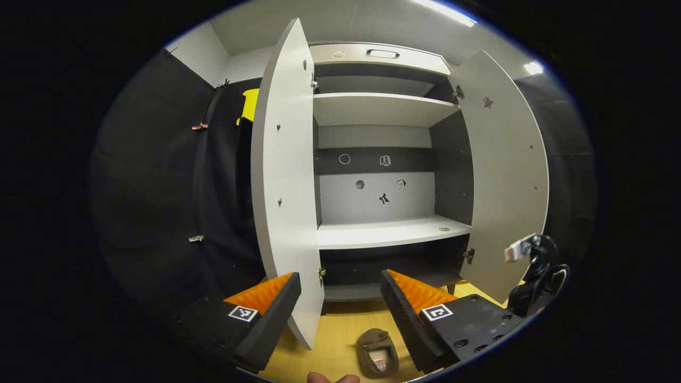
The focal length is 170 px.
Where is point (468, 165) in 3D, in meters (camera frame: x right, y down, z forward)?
(0.419, -0.105, 0.429)

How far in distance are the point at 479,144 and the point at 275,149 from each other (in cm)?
52.3

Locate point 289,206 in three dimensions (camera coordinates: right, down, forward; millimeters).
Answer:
(-71, 21, 231)

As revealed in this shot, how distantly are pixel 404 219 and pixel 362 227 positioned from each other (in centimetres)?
19.6

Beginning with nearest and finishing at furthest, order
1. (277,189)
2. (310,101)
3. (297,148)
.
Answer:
(277,189) → (297,148) → (310,101)

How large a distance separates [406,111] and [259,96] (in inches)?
21.77

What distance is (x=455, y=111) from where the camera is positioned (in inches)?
17.60

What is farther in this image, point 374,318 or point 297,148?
point 374,318

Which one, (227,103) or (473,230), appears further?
(227,103)

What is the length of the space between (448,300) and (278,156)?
230 mm

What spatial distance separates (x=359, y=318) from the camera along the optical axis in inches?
16.95

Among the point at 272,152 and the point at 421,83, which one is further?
the point at 421,83

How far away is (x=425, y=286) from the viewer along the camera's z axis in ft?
0.32

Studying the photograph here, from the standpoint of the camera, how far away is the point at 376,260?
2.155 ft

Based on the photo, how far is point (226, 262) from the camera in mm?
801

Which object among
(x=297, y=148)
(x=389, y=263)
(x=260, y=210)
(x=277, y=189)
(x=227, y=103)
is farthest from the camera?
(x=227, y=103)

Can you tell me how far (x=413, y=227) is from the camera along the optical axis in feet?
1.70

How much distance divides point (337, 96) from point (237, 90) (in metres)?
1.01

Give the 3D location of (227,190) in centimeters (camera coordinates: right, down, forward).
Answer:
(-66.3, -1.9, 84.6)

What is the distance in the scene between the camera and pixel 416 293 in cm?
9.1

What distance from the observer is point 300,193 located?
0.958 feet

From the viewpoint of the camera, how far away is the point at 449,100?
0.45 metres

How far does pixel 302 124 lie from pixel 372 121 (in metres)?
0.44
